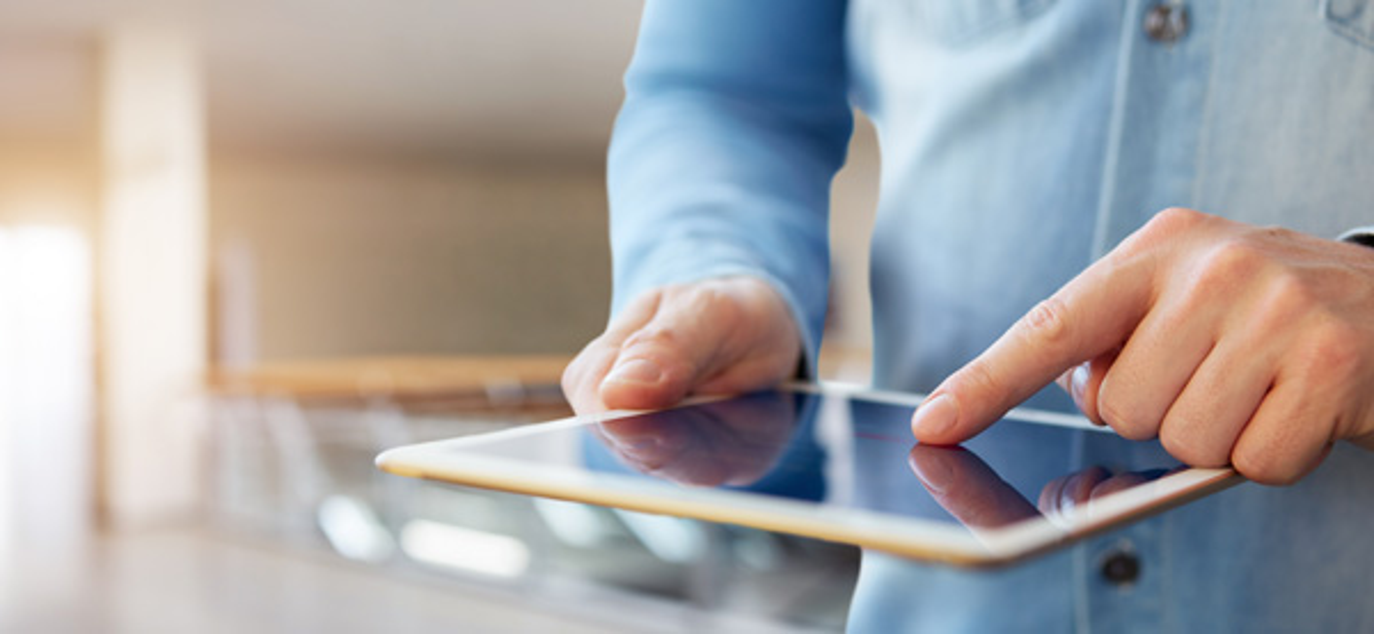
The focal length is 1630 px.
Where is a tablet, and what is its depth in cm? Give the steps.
Position in the image: (832, 474)
Opposite edges: (385, 454), (1237, 481)
Apparent span = √((1237 − 385)² + (481 − 454)²) = 852 px
True span ≈ 25.0 cm
Depth = focal length × true span / apparent span = 1630 × 25.0 / 852 = 47.8 cm
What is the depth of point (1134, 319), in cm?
53.0
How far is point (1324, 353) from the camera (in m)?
0.509
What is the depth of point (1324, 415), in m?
0.513
